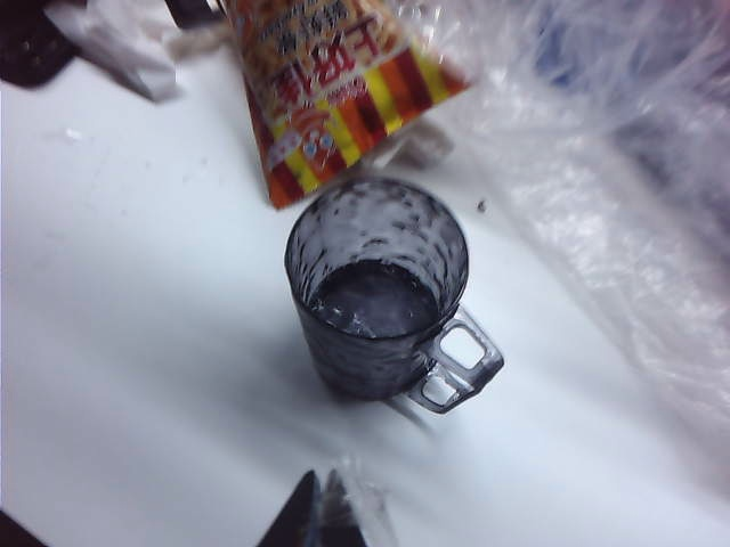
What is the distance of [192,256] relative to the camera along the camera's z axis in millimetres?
320

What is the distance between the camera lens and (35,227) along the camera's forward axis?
32.7 centimetres

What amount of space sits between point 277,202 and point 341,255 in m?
0.083

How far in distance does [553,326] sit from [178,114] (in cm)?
29.2

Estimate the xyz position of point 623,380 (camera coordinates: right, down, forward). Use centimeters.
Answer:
(14.1, 6.0, 29.1)

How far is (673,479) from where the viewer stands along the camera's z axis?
0.268 m

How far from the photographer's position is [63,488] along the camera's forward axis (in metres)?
0.259

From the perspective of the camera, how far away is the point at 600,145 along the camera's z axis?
34.4 centimetres

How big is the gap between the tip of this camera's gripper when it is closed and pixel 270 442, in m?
0.188

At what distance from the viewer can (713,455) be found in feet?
0.897

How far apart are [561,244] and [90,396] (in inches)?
11.29

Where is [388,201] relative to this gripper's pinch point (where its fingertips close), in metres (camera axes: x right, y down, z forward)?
(0.017, -0.070, 0.147)

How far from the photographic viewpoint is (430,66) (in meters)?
0.313

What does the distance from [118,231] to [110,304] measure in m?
0.050

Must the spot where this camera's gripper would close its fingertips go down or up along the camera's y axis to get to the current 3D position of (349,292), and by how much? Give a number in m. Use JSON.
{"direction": "up", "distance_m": 0.025}

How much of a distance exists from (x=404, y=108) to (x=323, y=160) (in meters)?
0.060

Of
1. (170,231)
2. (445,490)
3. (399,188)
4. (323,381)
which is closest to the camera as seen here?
(399,188)

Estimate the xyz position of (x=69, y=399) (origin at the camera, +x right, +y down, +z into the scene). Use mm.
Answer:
(-162, 68, 279)

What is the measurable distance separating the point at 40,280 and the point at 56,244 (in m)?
0.025

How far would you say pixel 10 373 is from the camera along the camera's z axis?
0.285 metres

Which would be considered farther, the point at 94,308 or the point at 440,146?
the point at 440,146

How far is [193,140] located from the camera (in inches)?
14.23

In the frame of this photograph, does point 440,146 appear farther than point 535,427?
Yes

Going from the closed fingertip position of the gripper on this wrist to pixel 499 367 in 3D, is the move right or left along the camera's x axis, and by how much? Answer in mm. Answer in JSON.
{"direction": "right", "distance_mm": 61}

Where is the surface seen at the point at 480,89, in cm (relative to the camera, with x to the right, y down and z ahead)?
(6.6, -11.1, 31.5)

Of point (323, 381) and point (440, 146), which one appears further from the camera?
point (440, 146)

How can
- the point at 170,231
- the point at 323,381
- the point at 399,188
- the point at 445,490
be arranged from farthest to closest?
the point at 170,231
the point at 323,381
the point at 445,490
the point at 399,188
